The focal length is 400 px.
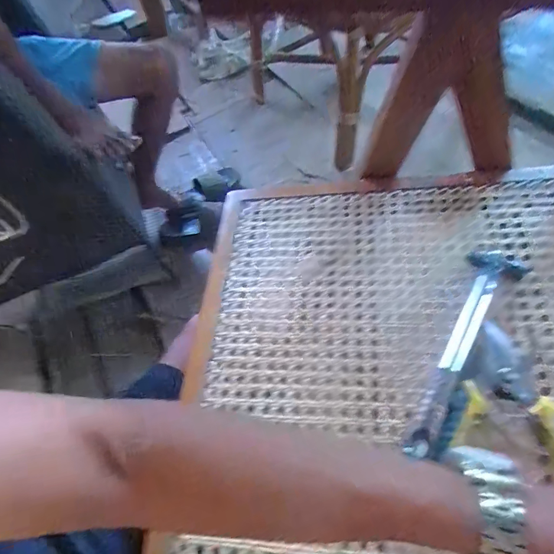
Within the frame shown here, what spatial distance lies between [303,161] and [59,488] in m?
1.295

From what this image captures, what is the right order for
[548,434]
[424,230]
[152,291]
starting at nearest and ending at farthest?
1. [548,434]
2. [424,230]
3. [152,291]

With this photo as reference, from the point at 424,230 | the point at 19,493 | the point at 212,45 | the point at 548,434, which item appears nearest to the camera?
the point at 19,493

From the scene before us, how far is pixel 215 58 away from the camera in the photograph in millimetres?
1465

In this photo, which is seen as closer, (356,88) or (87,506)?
(87,506)

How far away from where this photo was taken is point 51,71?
34.18 inches

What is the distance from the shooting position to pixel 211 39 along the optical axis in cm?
144.6

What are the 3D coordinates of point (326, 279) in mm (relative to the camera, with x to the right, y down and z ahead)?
(58, 3, 473)

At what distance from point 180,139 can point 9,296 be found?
0.713 meters

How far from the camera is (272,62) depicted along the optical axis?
1275mm

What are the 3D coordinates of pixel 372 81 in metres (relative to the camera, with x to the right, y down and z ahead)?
(0.236, -0.484, 0.999)

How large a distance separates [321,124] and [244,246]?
910 mm

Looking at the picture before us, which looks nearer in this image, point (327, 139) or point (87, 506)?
point (87, 506)

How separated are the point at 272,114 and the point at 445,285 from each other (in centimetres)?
98.0

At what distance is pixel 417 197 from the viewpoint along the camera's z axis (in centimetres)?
51.0

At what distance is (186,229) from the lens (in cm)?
115.2

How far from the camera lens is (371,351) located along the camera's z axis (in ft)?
1.373

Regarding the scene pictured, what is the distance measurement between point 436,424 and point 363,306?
144mm

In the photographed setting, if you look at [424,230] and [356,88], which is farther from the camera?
[356,88]

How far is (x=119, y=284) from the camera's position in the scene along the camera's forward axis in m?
1.106

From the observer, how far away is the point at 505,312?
408 millimetres

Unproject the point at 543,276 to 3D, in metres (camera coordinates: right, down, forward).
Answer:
(0.281, 0.000, 0.426)

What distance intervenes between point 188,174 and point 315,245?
100.7cm
